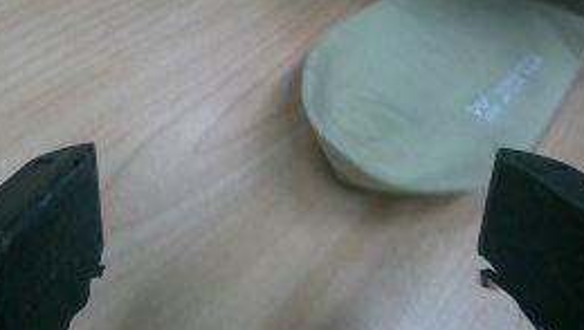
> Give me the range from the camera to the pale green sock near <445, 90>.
7.1 inches
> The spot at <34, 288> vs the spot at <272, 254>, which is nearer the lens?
the spot at <34, 288>
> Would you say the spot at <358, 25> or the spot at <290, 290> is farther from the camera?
the spot at <358, 25>
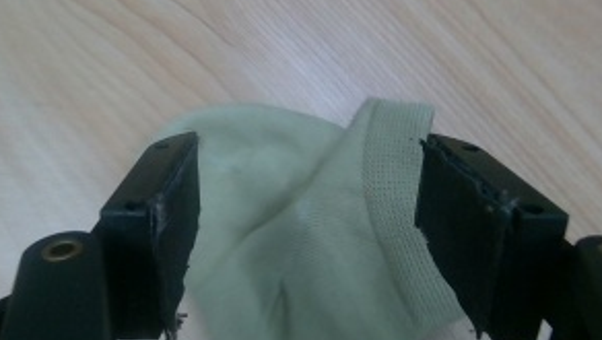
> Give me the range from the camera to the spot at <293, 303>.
5.1 inches
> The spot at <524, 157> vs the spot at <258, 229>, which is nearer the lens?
the spot at <258, 229>
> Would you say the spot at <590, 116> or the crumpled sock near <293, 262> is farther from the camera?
the spot at <590, 116>
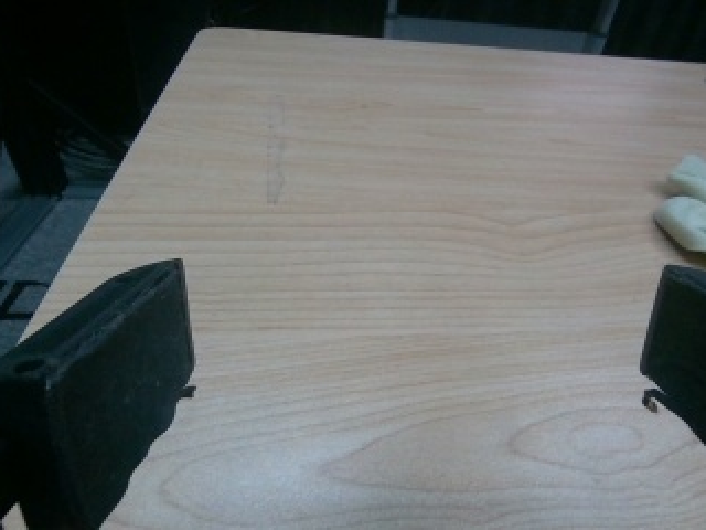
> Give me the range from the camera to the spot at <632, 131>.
14.3 inches
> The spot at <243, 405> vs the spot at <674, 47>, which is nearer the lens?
the spot at <243, 405>
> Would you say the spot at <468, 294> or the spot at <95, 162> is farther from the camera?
the spot at <95, 162>
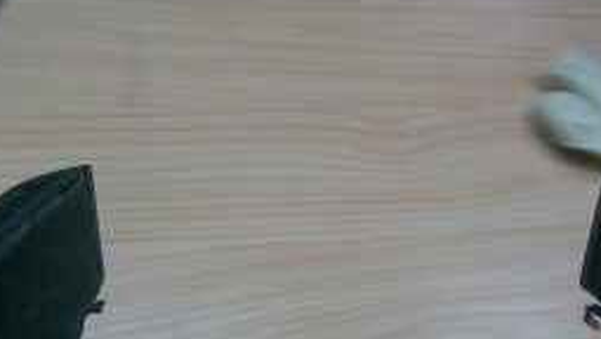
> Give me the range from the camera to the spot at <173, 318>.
6.0 inches
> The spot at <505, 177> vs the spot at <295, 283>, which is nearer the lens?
the spot at <295, 283>
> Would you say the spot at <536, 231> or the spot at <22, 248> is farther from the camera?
the spot at <536, 231>
